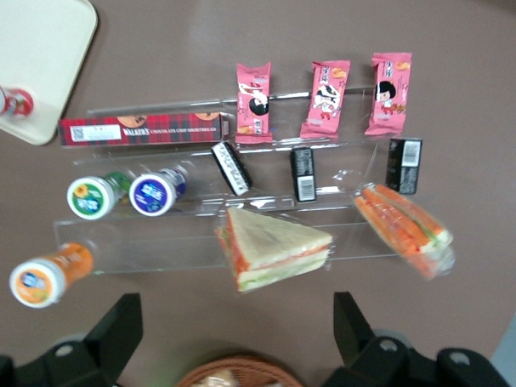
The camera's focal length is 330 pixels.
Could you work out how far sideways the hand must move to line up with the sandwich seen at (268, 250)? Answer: 16 millimetres to the right
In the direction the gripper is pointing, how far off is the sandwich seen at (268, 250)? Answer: 198 millimetres
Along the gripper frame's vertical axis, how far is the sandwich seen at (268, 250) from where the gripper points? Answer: 45 millimetres down
